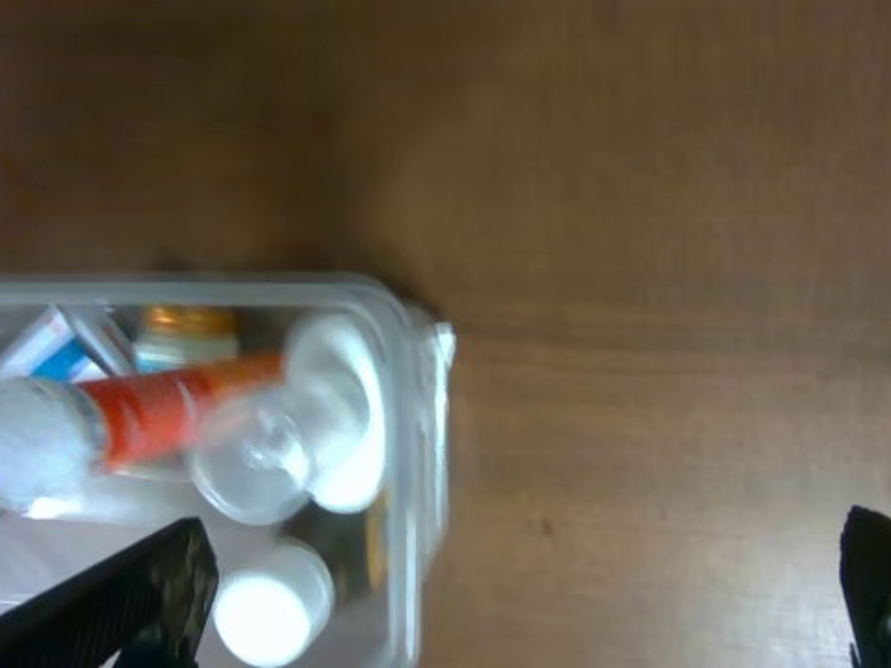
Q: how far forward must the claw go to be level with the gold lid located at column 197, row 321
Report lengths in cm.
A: about 17.0 cm
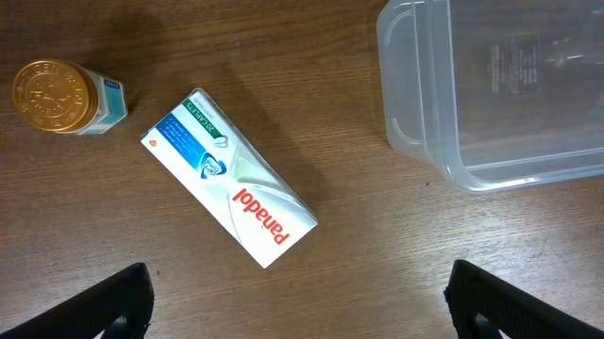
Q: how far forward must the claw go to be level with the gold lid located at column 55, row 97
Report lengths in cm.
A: about 9.3 cm
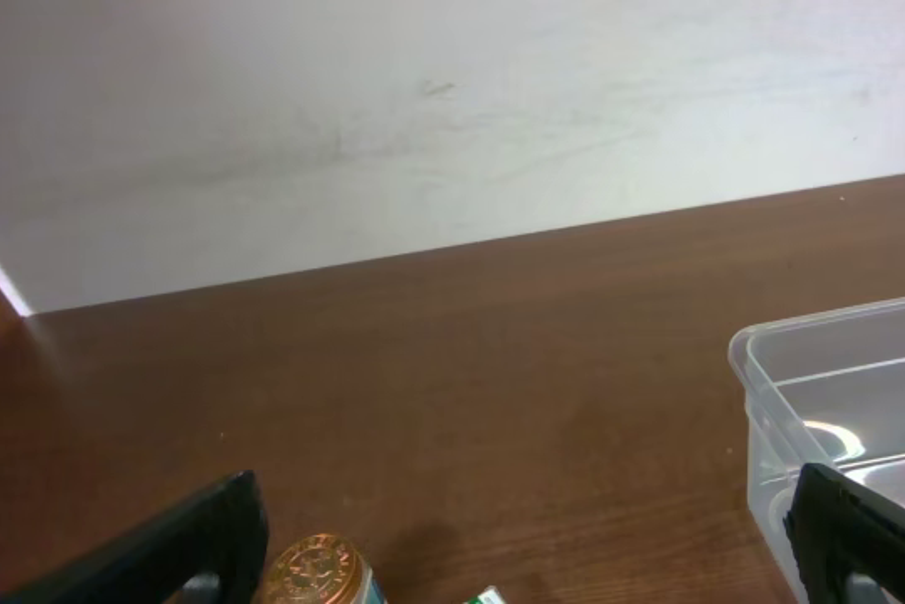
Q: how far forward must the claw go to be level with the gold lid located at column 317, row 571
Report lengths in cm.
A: about 8.2 cm
